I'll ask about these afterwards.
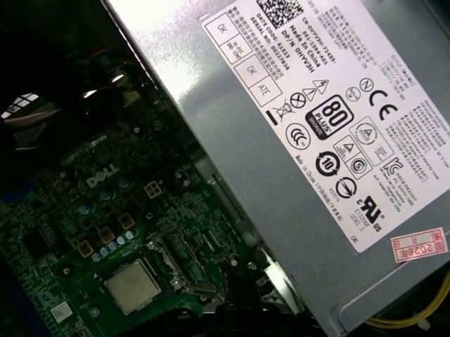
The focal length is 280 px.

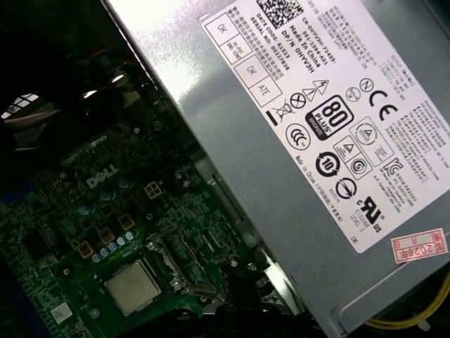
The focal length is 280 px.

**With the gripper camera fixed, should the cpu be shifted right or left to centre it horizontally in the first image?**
right

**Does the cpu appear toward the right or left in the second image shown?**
left

